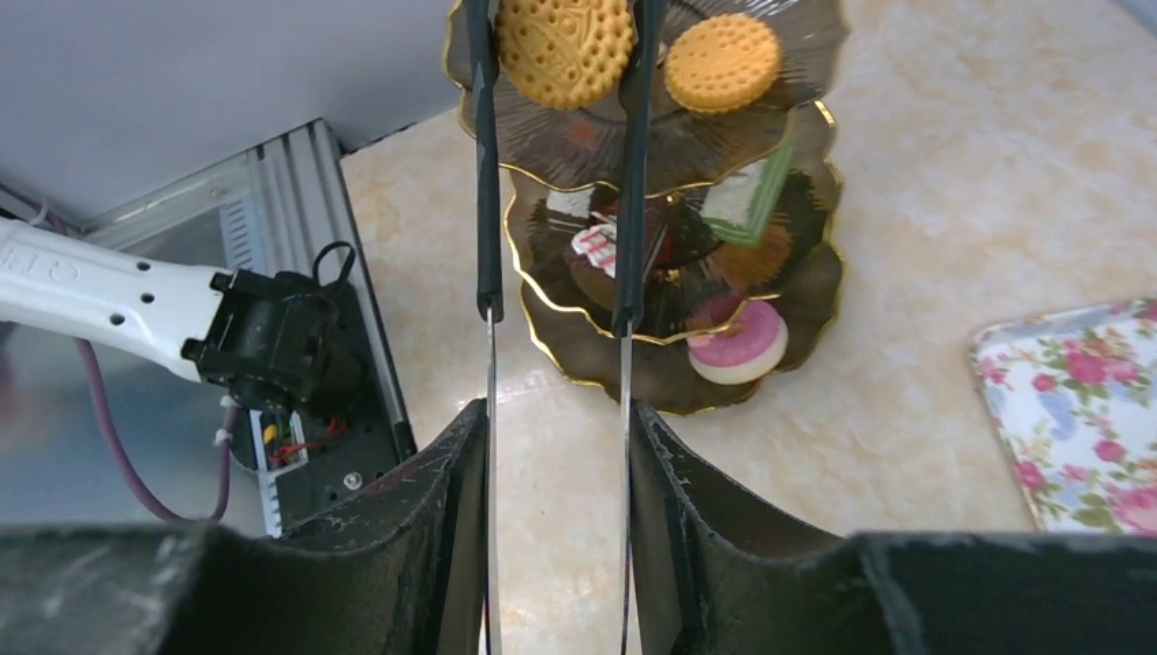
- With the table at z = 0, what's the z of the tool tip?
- The drop is 29.8 centimetres.
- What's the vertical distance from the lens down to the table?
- It's 44.1 centimetres up.
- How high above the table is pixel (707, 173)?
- It's 24.2 centimetres up.
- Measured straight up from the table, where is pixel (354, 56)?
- It's 4.9 centimetres up.
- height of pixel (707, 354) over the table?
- Its height is 5.2 centimetres.
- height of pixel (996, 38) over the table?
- It's 0.0 centimetres up.
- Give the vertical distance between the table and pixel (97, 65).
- It's 13.7 centimetres up.
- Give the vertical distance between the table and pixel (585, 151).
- Its height is 24.1 centimetres.
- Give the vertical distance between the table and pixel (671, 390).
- It's 2.7 centimetres up.
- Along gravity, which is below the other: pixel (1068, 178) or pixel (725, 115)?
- It's pixel (1068, 178).
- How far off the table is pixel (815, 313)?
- Its height is 3.3 centimetres.
